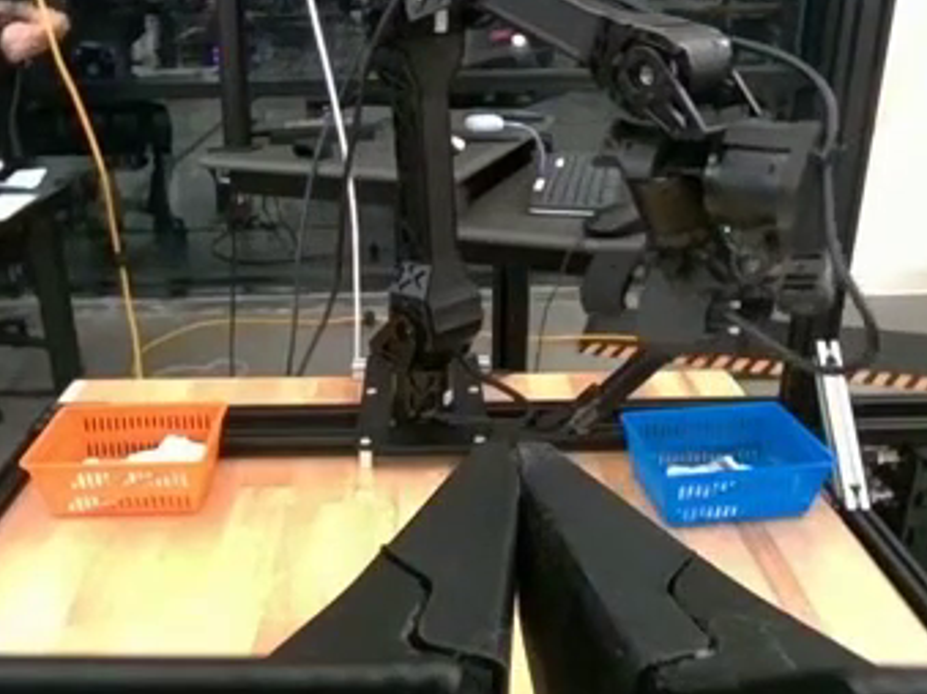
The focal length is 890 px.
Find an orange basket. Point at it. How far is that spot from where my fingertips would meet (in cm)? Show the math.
Where the fingertips would meet: pixel (516, 483), depth ≈ 11.0 cm
Orange basket: pixel (88, 482), depth ≈ 74.6 cm
Forward = object depth - fingertip depth = 74.6 - 11.0 = 63.6 cm
Right of the fingertips ≈ -30.2 cm
Down from the fingertips ≈ 11.1 cm
Total distance = √(forward² + right² + down²) = √(63.6² + (-30.2)² + 11.1²) = 71.3 cm
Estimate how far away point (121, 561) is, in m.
0.694
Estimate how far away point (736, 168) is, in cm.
55.2
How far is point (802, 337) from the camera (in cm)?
78.4
